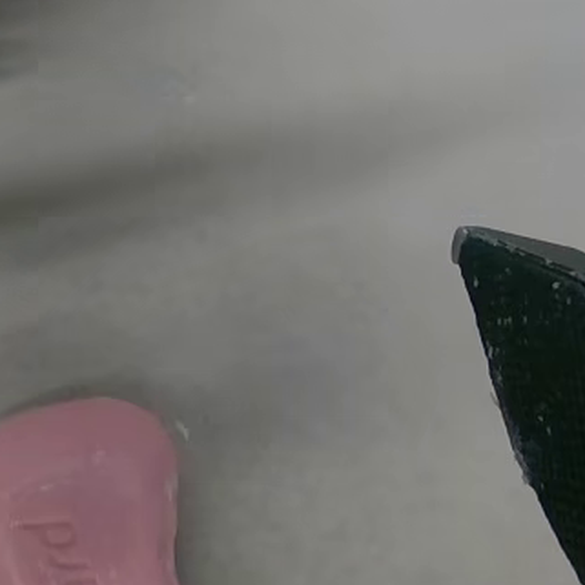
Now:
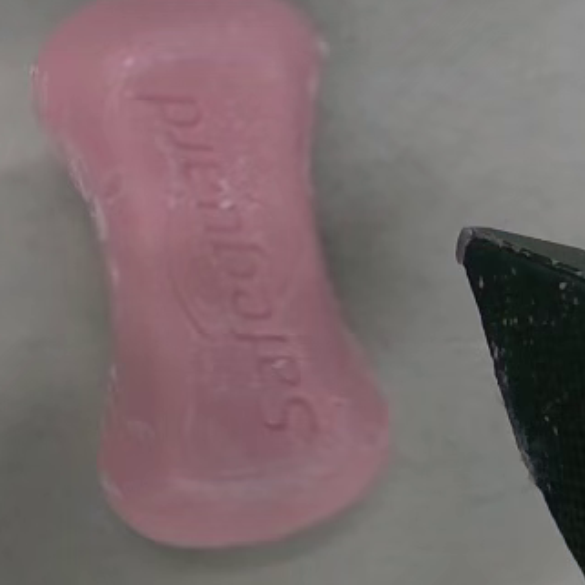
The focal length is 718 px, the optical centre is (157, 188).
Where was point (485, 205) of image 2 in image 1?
[335, 575]
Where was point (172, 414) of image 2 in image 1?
out of view
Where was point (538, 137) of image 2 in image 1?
[372, 504]
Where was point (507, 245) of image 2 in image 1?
on the gripper
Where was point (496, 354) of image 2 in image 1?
on the gripper
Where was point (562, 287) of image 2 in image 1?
on the gripper
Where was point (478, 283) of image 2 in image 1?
on the gripper
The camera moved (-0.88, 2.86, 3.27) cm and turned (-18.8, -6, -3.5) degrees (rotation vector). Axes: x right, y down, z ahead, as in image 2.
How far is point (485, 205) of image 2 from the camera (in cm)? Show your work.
In image 1: (335, 575)
Lens distortion: small
With the camera's turn undone = (335, 575) rotated by (18.8, 6, 3.5) degrees = (377, 326)
Parallax in y = 326 − 205 = 121 px
Pixels from centre = 326 − 188 = 138 px
Depth = (focal length × move down − pixels from centre × move ahead) ÷ parallax = (718 × 2.86 − 138 × 3.27) ÷ 121 = (2053.48 − 451.26) ÷ 121 = 1602.22 ÷ 121 = 13.2 cm
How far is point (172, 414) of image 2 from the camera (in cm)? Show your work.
In image 1: out of view, so can't triangulate
Depth ≈ 10.1 cm
